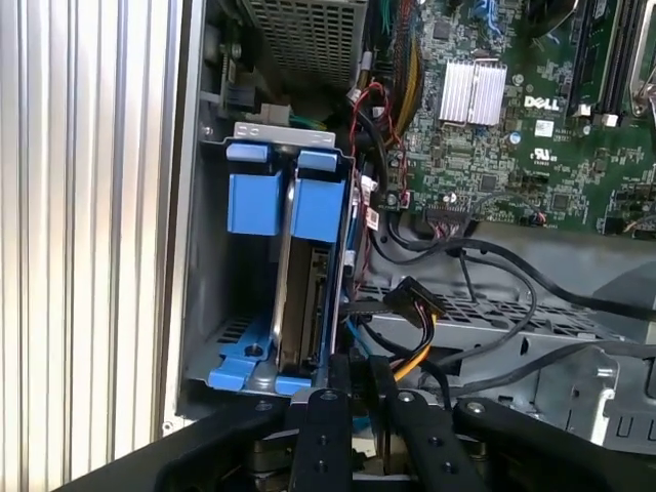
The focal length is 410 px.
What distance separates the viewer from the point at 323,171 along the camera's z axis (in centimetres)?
18.1

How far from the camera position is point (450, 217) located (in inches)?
12.29

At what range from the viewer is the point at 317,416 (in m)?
0.10

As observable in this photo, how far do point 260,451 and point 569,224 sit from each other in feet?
1.01

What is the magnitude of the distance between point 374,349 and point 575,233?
21.0 cm

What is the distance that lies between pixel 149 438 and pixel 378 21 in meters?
0.40

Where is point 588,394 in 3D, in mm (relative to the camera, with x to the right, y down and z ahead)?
(126, 69, 194)

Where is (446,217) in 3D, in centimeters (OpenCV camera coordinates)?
(9.1, -2.6, 31.2)

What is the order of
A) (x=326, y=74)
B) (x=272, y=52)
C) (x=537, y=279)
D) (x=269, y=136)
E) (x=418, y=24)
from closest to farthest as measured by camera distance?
1. (x=269, y=136)
2. (x=272, y=52)
3. (x=326, y=74)
4. (x=418, y=24)
5. (x=537, y=279)

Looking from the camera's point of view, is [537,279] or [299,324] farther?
[537,279]

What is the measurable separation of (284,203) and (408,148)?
0.507 ft

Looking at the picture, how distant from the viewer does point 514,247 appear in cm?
33.2

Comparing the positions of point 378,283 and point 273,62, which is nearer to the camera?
point 273,62

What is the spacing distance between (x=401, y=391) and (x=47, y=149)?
35.9 centimetres

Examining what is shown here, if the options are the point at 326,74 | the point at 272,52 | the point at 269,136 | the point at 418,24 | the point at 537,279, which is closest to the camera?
the point at 269,136

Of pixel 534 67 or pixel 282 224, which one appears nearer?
pixel 282 224

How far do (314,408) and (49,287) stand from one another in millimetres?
343

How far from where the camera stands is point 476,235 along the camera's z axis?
32.9 centimetres

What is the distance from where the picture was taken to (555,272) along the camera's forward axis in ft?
1.10

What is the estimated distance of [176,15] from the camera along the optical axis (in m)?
0.32

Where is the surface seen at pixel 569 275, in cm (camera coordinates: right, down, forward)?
(20.0, 2.0, 33.4)

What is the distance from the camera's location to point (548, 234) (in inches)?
12.96

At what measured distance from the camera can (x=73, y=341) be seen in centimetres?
35.7
